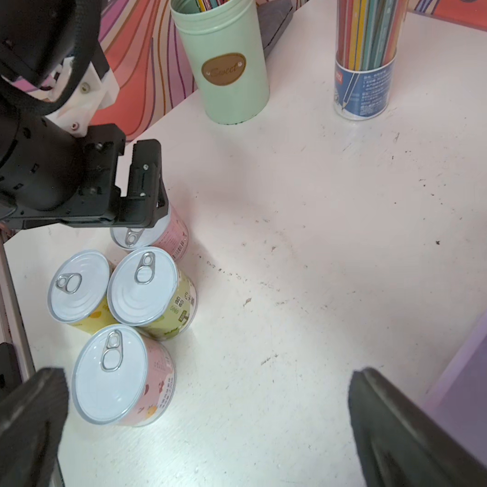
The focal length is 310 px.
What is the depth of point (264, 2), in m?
0.587
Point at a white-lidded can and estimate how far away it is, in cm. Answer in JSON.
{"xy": [152, 295], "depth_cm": 29.5}
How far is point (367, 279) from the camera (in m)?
0.304
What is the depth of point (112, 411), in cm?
24.9
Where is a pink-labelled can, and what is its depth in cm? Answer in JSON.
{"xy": [125, 373], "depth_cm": 26.3}
